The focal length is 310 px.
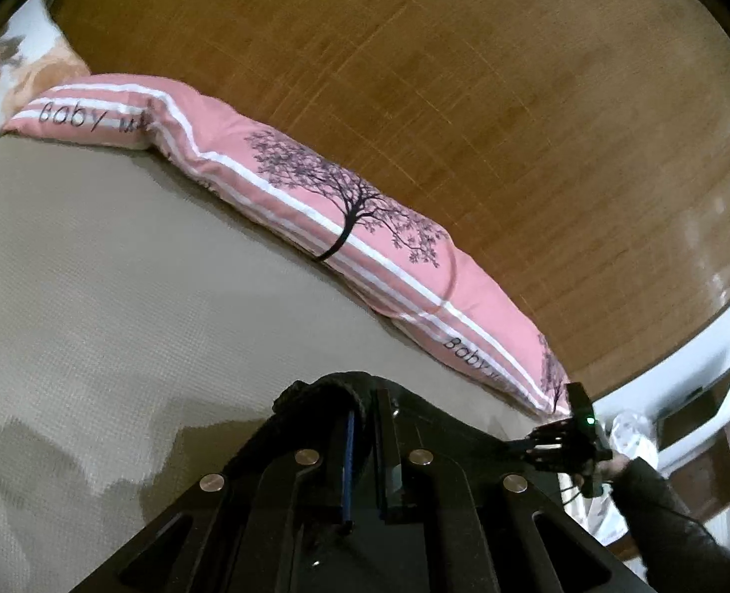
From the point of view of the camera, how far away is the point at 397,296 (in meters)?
0.333

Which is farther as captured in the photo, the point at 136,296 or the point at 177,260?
the point at 177,260

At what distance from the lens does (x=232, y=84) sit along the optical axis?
0.347 metres

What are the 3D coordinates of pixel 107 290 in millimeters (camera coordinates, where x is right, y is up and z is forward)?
(-183, 8, 161)

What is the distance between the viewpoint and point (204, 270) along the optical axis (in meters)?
0.233

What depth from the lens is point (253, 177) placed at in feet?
0.821

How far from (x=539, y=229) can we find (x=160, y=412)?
565 mm

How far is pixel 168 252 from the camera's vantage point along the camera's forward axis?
0.705 ft

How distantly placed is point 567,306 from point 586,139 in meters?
0.361

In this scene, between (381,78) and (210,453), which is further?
(381,78)

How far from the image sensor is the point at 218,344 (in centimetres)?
20.9

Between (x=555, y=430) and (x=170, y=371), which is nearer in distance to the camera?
(x=170, y=371)

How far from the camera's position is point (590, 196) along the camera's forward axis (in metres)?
0.401

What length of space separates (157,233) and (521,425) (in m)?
0.645

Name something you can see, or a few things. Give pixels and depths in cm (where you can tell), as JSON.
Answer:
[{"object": "sheet", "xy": [111, 303], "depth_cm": 16.0}, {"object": "floral pillow", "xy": [6, 79]}, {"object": "dark sleeve", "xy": [659, 502]}, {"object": "wooden headboard", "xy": [460, 103], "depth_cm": 35.2}, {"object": "long pink striped pillow", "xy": [310, 198], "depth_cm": 27.7}, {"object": "pants", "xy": [320, 393], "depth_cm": 10.4}]

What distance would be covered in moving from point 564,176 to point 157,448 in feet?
1.928

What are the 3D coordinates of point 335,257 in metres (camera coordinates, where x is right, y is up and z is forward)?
(-0.030, 0.040, 0.305)

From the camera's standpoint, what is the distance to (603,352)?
0.644 metres
